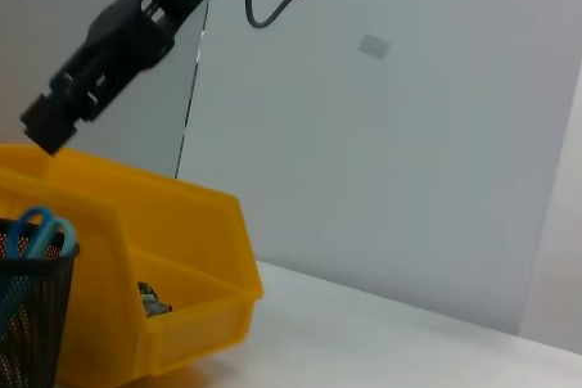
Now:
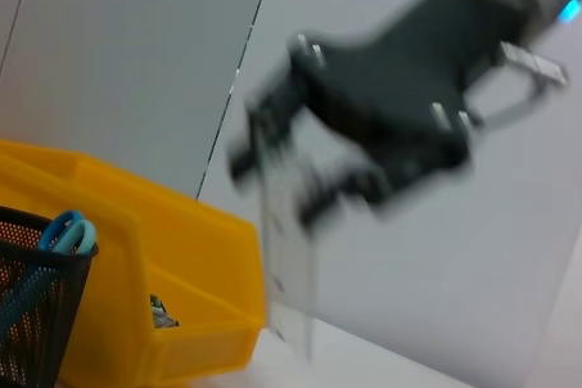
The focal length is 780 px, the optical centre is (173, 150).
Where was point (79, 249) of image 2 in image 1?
[60, 252]
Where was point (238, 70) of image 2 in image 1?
[202, 32]
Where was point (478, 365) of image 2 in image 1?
[472, 302]
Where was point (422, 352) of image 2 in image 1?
[415, 296]
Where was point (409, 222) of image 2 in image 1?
[389, 170]
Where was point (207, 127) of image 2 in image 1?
[178, 99]
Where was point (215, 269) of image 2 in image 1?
[201, 246]
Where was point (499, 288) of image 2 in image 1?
[484, 224]
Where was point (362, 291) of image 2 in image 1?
[351, 243]
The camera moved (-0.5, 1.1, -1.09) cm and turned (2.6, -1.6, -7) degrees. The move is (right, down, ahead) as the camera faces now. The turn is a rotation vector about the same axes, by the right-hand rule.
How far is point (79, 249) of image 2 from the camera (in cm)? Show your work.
Match in image 1: (60, 252)
Lens distortion: small
Corrected for the turn = (60, 252) rotated by (-2.6, 1.6, 7) degrees = (68, 274)
Parallax in y = 274 - 249 = 25 px
Pixels from centre = 274 - 150 = 124 px
Depth = (focal length · move down - pixels from centre · move ahead) / parallax = (780 · 1.1 - 124 · (-1.09)) / 25 = (858 - (-135.16)) / 25 = 993.16 / 25 = 39.7 cm
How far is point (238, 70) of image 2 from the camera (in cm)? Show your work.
Match in image 1: (202, 32)
Lens distortion: small
Corrected for the turn = (202, 32) rotated by (-2.6, 1.6, 7) degrees = (236, 73)
Parallax in y = 73 - 70 = 3 px, too small to triangulate
Depth by eye ≈ 92.5 cm
